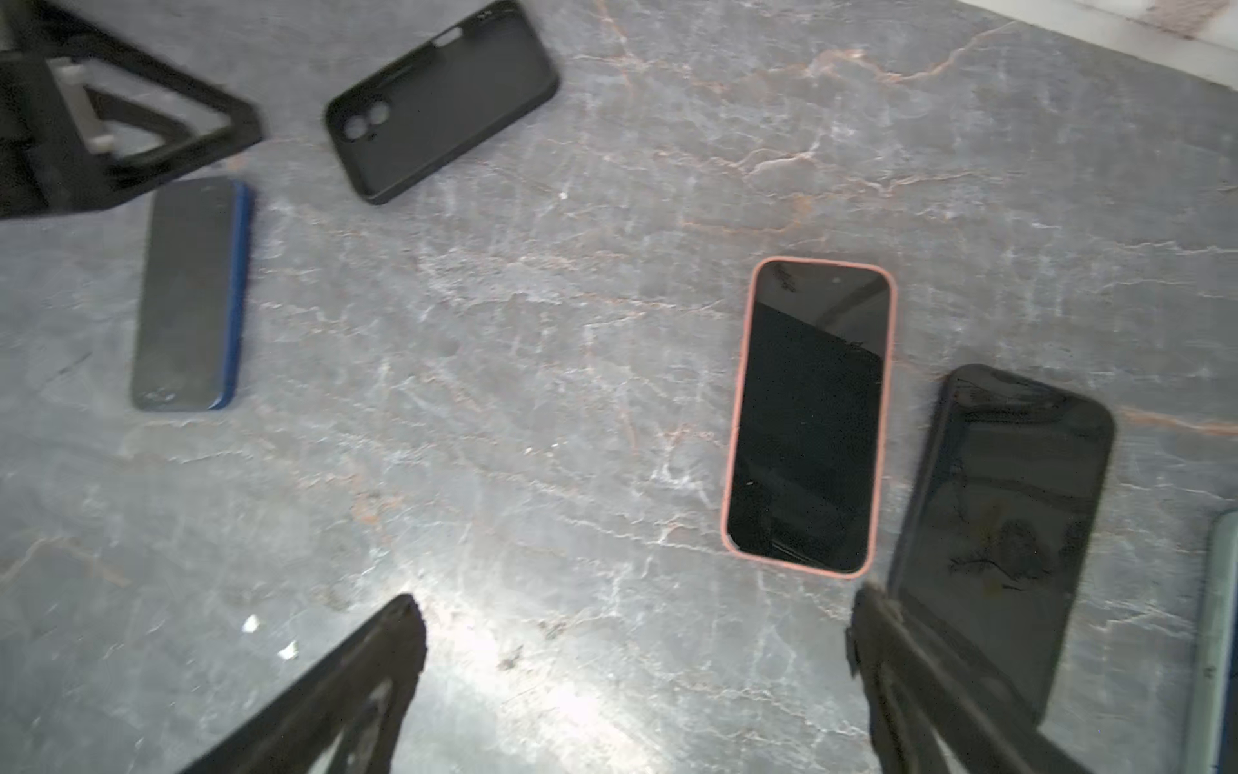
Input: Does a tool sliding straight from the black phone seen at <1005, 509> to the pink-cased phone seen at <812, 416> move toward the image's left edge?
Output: yes
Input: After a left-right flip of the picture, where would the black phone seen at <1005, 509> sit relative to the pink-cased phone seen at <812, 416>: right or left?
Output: left
